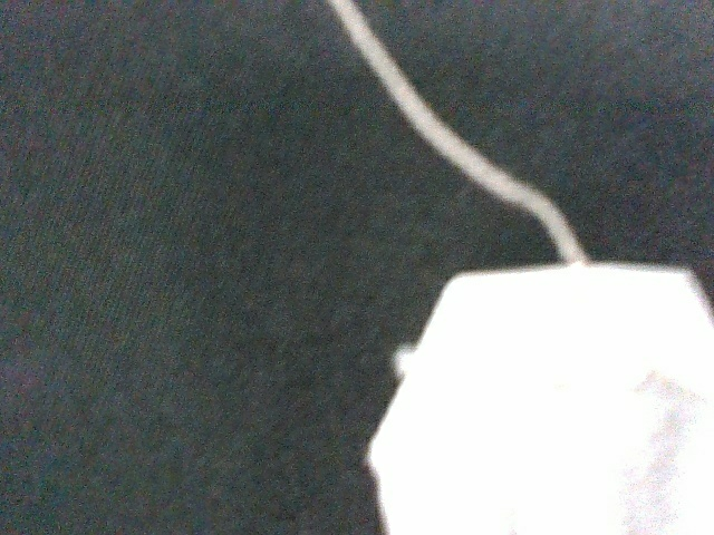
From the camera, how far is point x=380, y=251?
6.8 centimeters
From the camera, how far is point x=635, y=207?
6.8 centimeters
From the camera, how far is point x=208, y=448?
6.8 centimeters
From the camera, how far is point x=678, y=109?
6.8 centimeters
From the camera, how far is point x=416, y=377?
6.3 centimeters
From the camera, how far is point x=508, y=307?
6.3 centimeters
